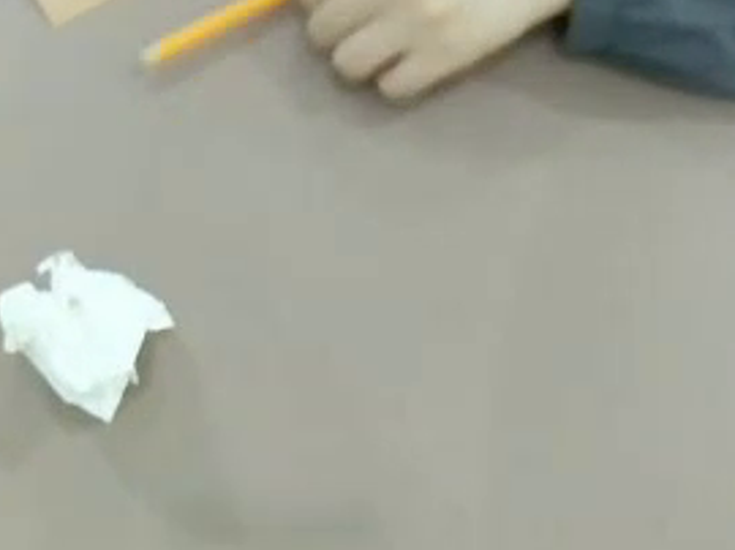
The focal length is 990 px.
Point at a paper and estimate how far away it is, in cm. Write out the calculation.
Position in the image: (80, 325)
Edges: (15, 286), (134, 364)
Size in the image = √((134 - 15)² + (364 - 286)²) = 142 px
Real size ≈ 5.9 cm
Depth = focal length · real size / size in the image = 990 · 5.9 / 142 = 41.1 cm
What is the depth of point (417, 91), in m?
0.42
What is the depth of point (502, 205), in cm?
43.3
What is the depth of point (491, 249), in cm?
42.8
